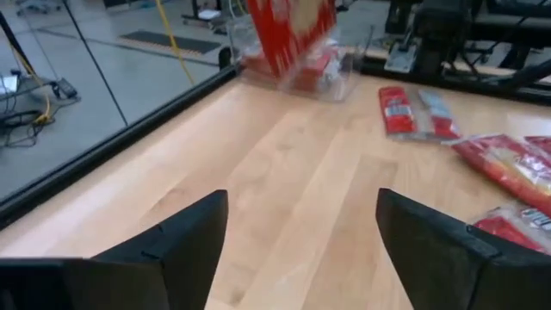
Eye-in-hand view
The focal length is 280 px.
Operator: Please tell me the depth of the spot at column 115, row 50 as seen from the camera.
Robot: It's 343 centimeters away.
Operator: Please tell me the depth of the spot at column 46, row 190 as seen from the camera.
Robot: It's 31 centimeters away.
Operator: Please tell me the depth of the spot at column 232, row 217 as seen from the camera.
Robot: It's 29 centimeters away.
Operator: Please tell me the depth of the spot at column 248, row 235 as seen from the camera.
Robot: It's 28 centimeters away.
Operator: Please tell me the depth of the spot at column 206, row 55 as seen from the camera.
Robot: It's 322 centimeters away.
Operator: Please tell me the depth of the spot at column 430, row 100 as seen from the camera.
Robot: It's 47 centimeters away.
